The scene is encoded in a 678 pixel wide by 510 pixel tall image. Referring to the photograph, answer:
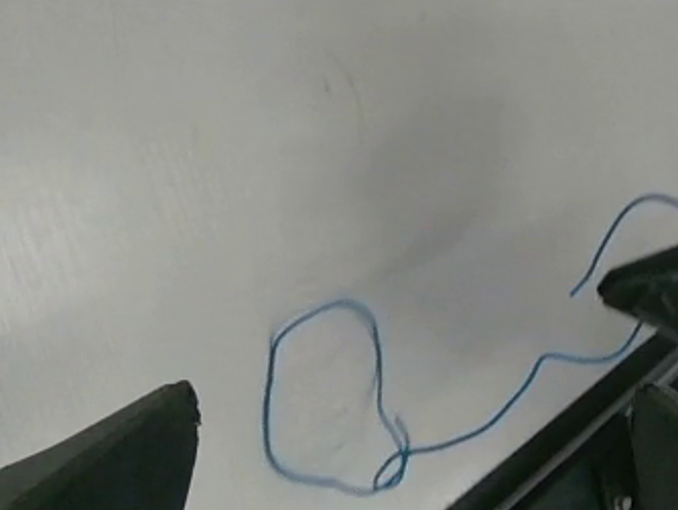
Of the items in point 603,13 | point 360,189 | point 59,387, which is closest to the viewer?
point 59,387

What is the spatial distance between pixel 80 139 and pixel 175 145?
0.039m

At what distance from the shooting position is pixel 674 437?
0.390 ft

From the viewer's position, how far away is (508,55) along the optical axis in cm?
48.3

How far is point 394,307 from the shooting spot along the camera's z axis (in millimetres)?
409

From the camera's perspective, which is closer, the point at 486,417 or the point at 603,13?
the point at 486,417

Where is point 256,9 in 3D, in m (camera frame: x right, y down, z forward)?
(-0.035, -0.107, 0.360)

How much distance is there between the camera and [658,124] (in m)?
0.617

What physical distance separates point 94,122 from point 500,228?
251 millimetres

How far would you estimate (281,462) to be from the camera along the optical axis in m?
0.357

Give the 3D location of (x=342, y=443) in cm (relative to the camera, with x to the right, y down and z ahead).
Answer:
(0.2, 9.1, 38.1)

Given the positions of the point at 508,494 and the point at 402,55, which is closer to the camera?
the point at 402,55

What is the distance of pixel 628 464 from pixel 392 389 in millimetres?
249

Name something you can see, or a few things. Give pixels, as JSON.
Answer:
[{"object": "blue cable", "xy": [270, 407]}]

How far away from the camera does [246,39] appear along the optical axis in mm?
355

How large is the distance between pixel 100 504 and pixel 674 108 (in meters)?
0.633

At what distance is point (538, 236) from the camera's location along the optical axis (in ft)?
1.638

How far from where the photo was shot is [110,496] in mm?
110
